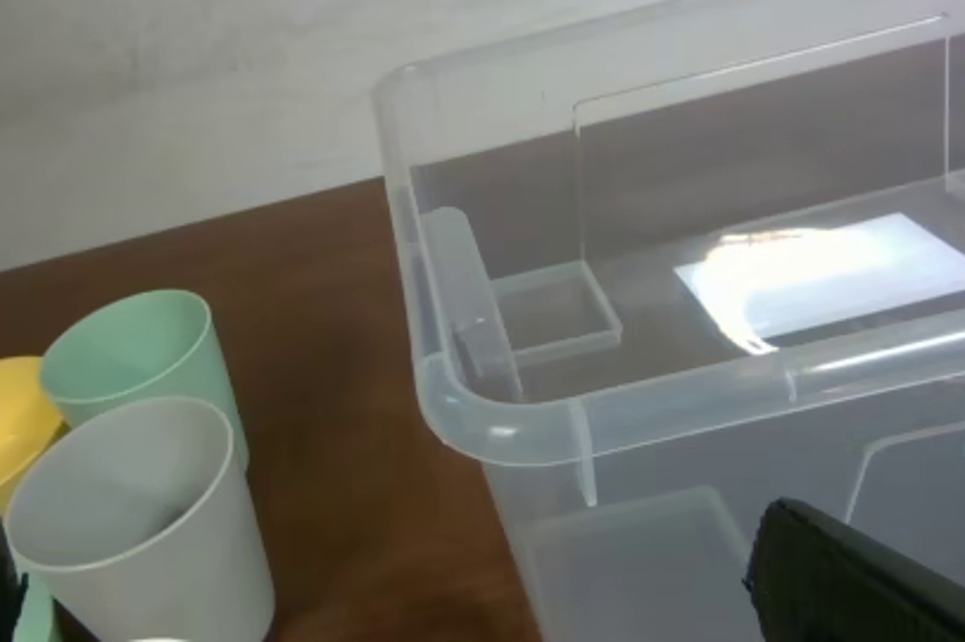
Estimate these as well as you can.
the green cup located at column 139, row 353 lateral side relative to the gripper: left
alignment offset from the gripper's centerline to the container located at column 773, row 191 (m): 0.209 to the right / 0.073 down
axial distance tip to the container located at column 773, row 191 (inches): 12.9
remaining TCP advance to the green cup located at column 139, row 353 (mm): 237
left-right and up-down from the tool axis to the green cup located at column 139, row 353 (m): 0.119 to the left / 0.121 down
